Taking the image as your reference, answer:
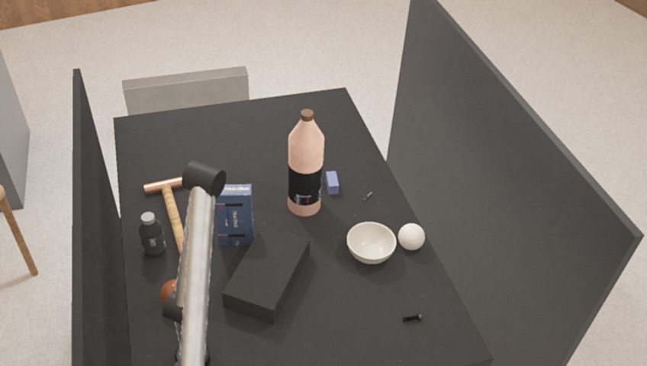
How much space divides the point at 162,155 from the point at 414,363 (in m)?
0.94

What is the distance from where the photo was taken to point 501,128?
1.54 metres

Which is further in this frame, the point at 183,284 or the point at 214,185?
the point at 183,284

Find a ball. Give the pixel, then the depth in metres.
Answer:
[411,236], 1.530 metres

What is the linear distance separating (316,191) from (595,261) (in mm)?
682

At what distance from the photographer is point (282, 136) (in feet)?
6.19

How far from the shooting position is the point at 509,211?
1572 millimetres

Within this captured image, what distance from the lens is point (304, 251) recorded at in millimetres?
1481

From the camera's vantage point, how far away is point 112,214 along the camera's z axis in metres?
2.00

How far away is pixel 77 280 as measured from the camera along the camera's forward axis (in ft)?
4.06

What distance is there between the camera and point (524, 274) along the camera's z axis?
155.1 centimetres

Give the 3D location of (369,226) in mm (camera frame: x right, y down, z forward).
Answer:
(118, 112, 1574)

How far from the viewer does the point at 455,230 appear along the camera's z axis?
6.246 feet

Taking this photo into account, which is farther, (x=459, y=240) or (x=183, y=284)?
(x=459, y=240)

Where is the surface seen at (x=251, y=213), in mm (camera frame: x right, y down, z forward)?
(-174, 73, 1480)

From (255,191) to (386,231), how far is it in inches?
15.36

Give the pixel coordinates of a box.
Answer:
[235, 216]

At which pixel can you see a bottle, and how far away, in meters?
(305, 166), 1.523 meters

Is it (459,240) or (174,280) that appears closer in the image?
(174,280)

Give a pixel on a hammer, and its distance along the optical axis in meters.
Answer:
(169, 204), 1.619 meters

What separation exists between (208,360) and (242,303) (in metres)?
0.14
